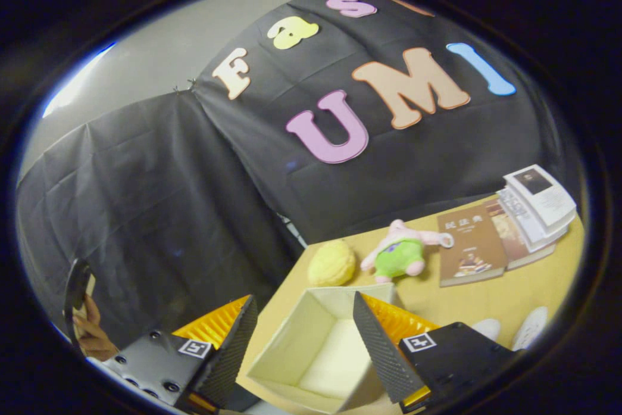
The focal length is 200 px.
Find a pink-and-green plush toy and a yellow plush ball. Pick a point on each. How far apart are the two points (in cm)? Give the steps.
Pink-and-green plush toy: pixel (400, 255), depth ≈ 42.3 cm
Yellow plush ball: pixel (331, 263), depth ≈ 56.2 cm
Difference in the image plane ≈ 15.8 cm
Depth difference = 56.2 − 42.3 = 13.9 cm
Straight-line distance = √(difference in the image plane² + depth difference²) = √(15.8² + 13.9²) = 21.0 cm
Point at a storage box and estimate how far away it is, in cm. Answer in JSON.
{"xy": [324, 351], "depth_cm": 35.3}
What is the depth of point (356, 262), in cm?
63.7
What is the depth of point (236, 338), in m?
0.09
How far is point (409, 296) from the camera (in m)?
0.39
